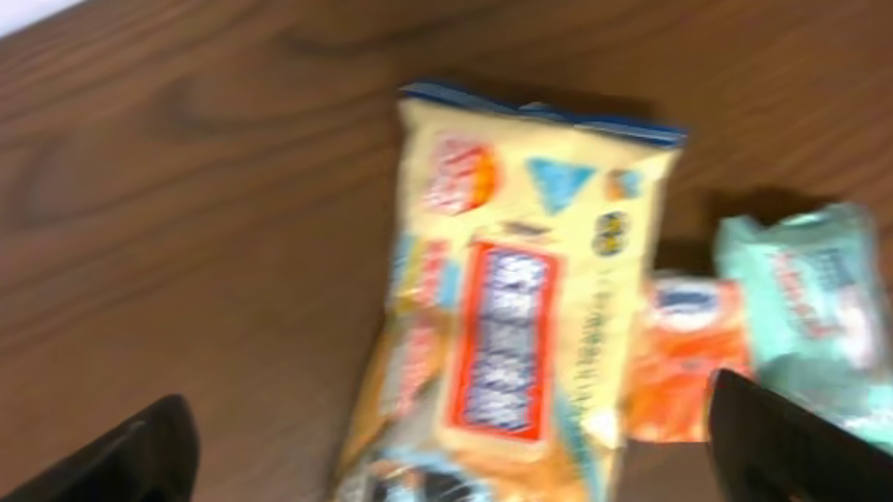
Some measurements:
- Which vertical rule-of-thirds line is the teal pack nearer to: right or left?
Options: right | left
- right
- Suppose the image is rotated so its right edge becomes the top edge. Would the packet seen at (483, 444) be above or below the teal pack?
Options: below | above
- below
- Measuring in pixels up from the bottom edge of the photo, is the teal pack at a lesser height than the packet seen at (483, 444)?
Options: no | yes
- no
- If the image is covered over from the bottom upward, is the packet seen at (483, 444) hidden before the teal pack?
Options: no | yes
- yes
